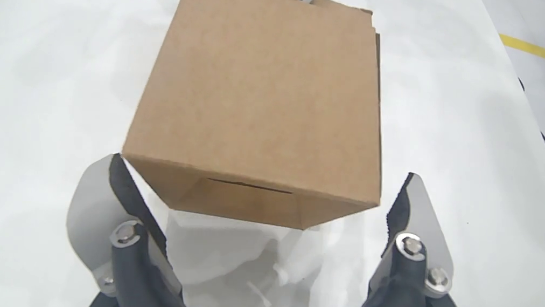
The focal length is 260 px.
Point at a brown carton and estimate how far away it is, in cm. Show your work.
Pixel: (257, 119)
Endpoints: (152, 71), (379, 146)
Size in pixels = √((379 − 152)² + (146 − 71)²) = 239 px
Actual size ≈ 8.4 cm
Depth = focal length × actual size ÷ size in pixels = 260 × 8.4 ÷ 239 = 9.1 cm
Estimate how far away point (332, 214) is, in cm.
10.5
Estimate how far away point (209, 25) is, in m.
0.100
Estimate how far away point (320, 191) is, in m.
0.084
